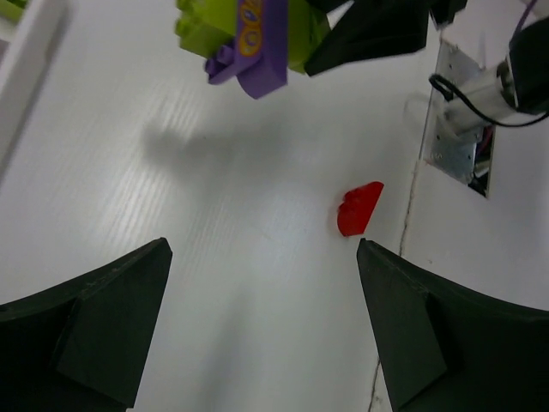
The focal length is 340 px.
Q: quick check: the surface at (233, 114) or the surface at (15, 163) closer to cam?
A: The surface at (15, 163).
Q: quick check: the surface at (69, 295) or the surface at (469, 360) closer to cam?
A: The surface at (469, 360).
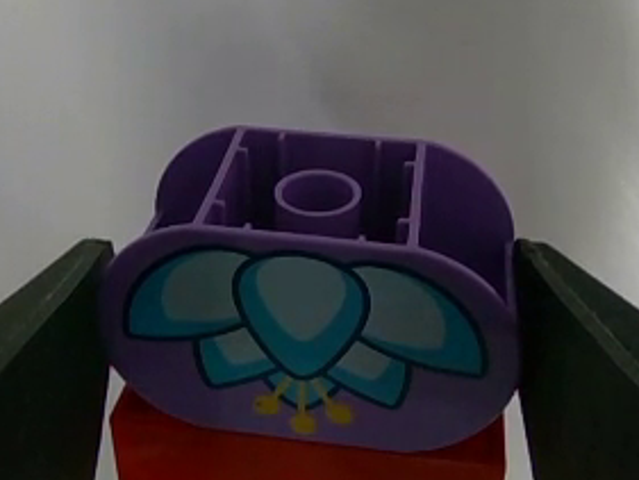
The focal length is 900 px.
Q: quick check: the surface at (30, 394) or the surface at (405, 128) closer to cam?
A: The surface at (30, 394).
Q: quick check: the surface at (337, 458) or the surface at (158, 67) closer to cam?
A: The surface at (337, 458).
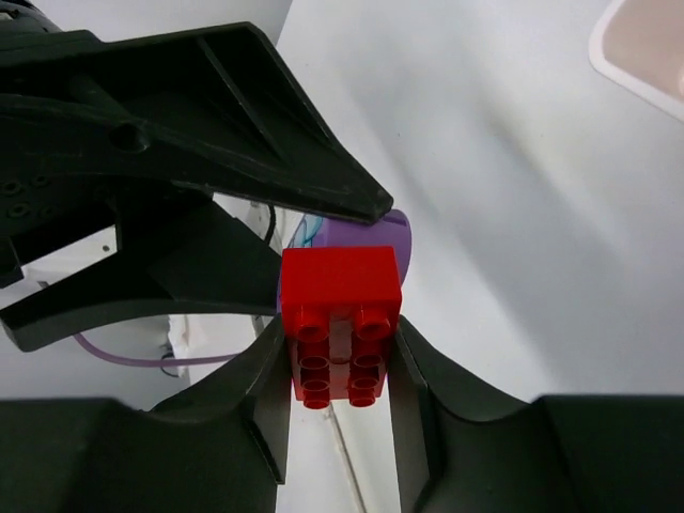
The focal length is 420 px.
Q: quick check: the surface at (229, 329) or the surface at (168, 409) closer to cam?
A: The surface at (168, 409).
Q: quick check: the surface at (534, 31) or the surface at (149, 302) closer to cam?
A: The surface at (149, 302).
